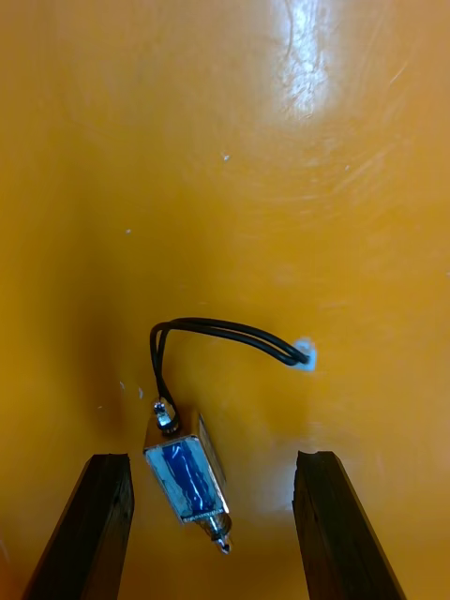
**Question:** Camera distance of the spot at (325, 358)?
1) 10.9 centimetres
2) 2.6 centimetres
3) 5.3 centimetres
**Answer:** 1

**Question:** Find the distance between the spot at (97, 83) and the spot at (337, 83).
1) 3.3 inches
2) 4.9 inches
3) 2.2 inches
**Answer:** 3

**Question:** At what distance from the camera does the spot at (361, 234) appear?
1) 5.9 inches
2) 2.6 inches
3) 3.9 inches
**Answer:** 3

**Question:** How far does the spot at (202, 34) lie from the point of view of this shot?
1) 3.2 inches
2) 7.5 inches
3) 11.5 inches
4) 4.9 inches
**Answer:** 1

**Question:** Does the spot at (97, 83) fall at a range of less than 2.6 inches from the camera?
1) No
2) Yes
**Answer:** 1

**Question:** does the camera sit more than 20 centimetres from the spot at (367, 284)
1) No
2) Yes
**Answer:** 1

